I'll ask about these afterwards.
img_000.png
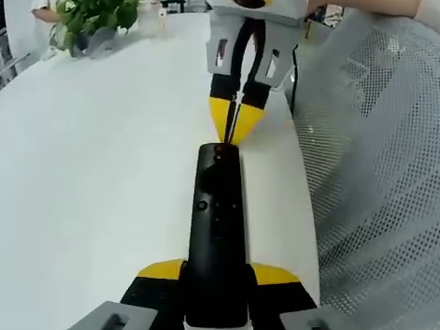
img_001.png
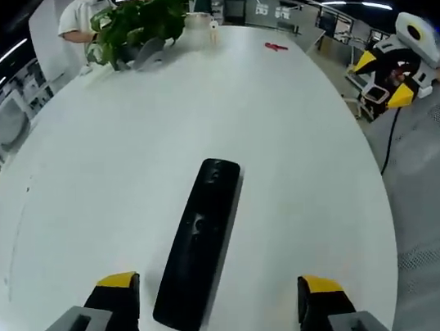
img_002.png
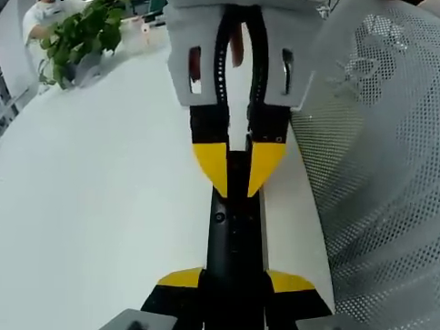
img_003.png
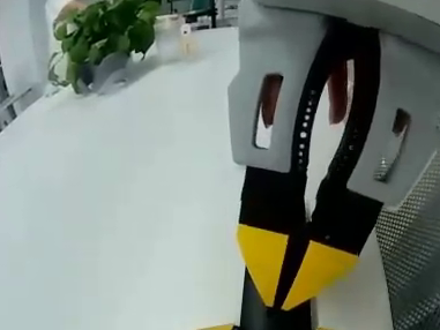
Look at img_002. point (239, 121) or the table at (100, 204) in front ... The table at (100, 204)
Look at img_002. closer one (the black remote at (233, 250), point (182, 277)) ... Point (182, 277)
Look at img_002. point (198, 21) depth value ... 7.7 cm
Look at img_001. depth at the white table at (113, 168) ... 18.3 cm
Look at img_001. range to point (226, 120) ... 22.5 cm
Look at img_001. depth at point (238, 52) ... 45.2 cm
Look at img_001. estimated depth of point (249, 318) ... 9.1 cm
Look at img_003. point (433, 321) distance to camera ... 13.7 cm
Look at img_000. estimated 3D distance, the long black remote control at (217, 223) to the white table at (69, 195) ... 14.4 cm
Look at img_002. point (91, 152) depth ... 22.1 cm
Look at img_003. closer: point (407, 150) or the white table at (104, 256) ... Point (407, 150)
